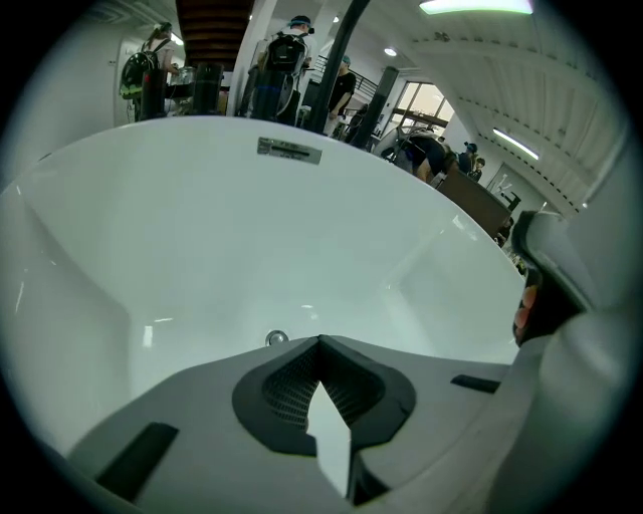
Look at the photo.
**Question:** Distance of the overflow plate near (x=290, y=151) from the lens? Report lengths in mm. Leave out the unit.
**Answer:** 223

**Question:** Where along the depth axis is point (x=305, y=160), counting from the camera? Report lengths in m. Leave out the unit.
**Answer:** 0.242

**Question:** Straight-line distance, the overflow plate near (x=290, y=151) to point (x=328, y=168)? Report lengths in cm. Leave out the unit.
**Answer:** 7.8

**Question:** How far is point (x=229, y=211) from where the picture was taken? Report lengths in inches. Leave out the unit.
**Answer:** 10.0

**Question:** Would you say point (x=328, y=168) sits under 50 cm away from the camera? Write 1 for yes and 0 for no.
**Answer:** 1

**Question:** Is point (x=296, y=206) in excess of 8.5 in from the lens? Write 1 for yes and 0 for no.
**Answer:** 1

